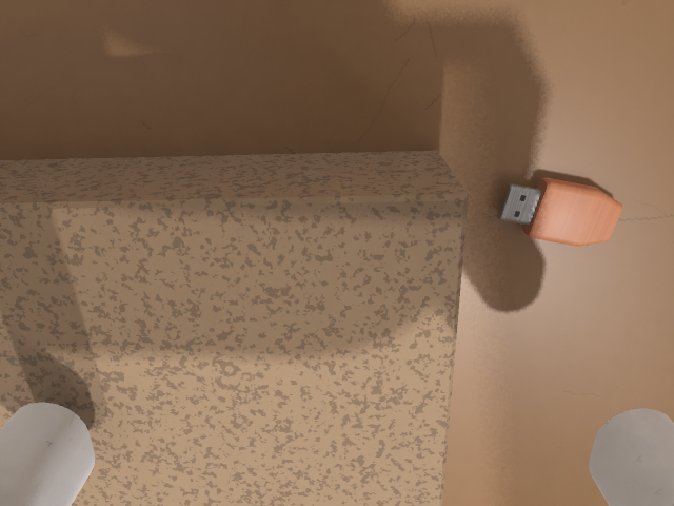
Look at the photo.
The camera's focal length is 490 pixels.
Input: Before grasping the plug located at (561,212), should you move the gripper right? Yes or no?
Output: Yes.
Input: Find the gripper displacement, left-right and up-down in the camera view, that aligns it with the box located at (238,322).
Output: 18 mm left and 22 mm up.
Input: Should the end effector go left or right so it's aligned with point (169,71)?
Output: Left.
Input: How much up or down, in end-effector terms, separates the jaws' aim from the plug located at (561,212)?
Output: 34 mm up.
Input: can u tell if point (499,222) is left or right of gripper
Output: Right.
